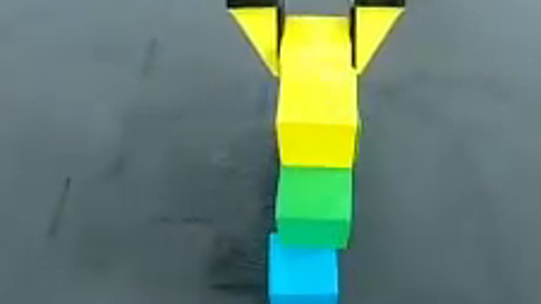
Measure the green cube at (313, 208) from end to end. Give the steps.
Real span ~ 3.4 cm
Opposite edges: (313, 168), (313, 247)
Apparent span = 247 - 168 = 79 px
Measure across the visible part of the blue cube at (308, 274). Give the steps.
Real span ~ 2.9 cm
Opposite edges: (269, 274), (336, 274)
Apparent span = 336 - 269 = 67 px
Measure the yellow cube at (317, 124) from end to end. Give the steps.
Real span ~ 4.0 cm
Opposite edges: (317, 68), (317, 166)
Apparent span = 166 - 68 = 98 px
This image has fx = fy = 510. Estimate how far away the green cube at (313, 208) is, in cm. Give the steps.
Distance from the camera = focal length * real span / apparent span = 510 * 3.4 / 79 = 21.9 cm
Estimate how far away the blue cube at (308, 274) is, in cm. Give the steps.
Distance from the camera = focal length * real span / apparent span = 510 * 2.9 / 67 = 22.1 cm
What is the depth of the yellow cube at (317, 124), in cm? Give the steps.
Distance from the camera = focal length * real span / apparent span = 510 * 4.0 / 98 = 20.8 cm
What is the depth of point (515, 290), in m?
0.242
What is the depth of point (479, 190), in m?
0.274
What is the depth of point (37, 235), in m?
0.265
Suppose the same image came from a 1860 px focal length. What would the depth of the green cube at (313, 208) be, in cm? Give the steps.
Distance from the camera = focal length * real span / apparent span = 1860 * 3.4 / 79 = 80.1 cm
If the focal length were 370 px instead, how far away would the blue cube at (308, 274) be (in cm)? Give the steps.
Distance from the camera = focal length * real span / apparent span = 370 * 2.9 / 67 = 16.0 cm
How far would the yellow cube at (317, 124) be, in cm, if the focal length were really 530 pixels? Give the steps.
Distance from the camera = focal length * real span / apparent span = 530 * 4.0 / 98 = 21.6 cm
